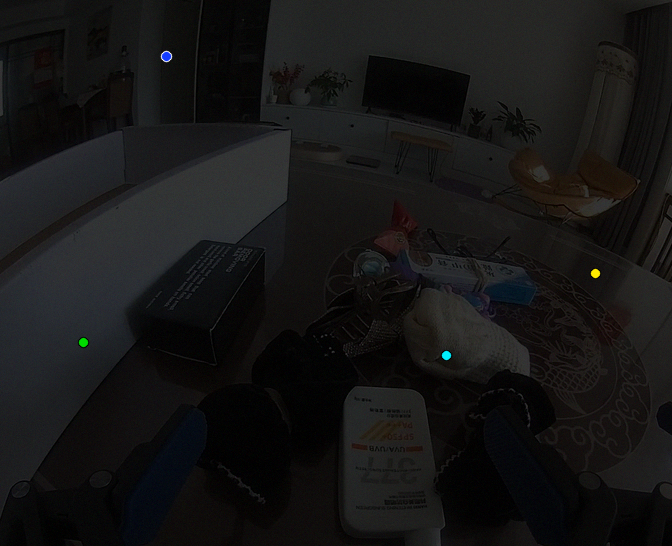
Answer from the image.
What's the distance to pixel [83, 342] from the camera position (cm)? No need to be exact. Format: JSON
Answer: {"answer_cm": 16}
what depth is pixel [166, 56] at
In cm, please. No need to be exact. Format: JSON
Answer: {"answer_cm": 341}
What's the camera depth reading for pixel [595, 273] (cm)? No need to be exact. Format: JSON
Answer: {"answer_cm": 42}
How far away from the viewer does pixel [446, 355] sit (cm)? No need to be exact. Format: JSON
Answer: {"answer_cm": 19}
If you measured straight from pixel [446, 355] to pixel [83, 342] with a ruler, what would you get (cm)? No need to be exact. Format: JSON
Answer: {"answer_cm": 22}
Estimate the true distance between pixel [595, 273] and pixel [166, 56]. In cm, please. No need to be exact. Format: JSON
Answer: {"answer_cm": 501}
